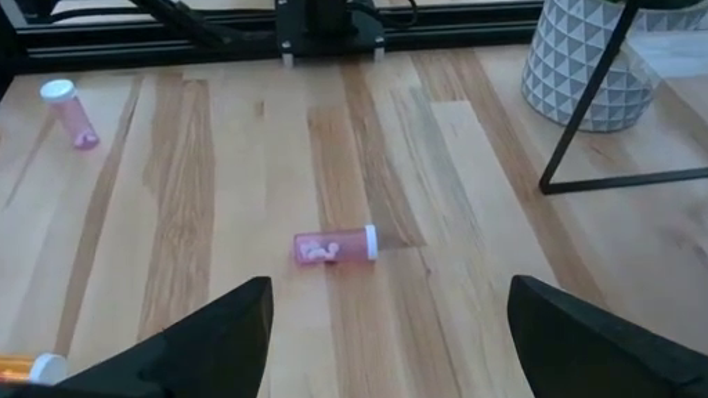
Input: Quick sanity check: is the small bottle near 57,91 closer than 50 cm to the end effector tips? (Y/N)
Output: Y
